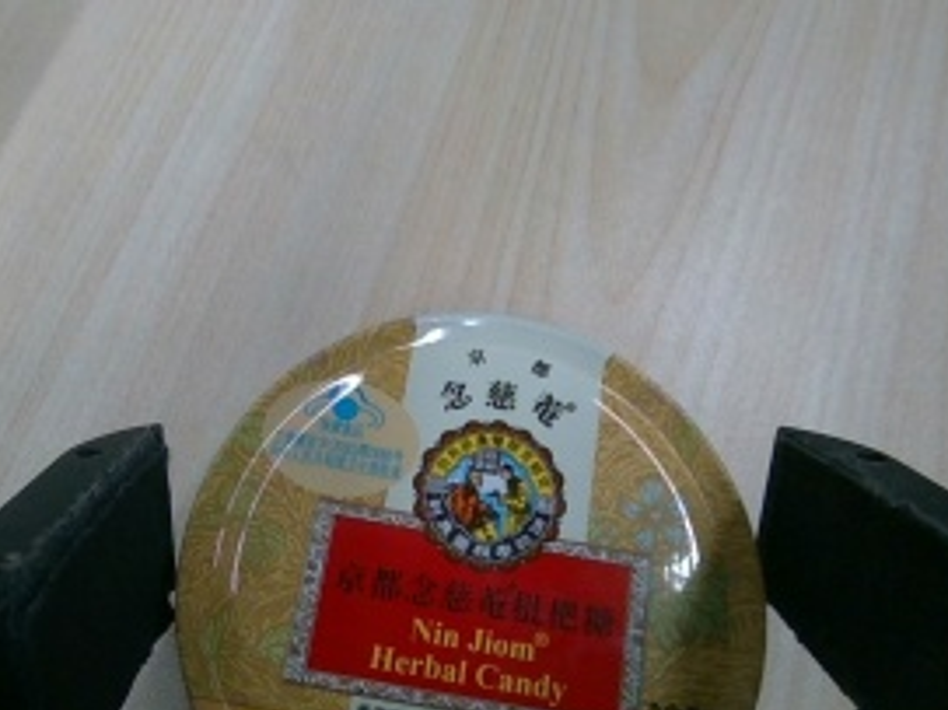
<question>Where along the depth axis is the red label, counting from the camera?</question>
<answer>about 9 cm</answer>
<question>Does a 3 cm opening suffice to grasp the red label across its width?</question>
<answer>yes</answer>
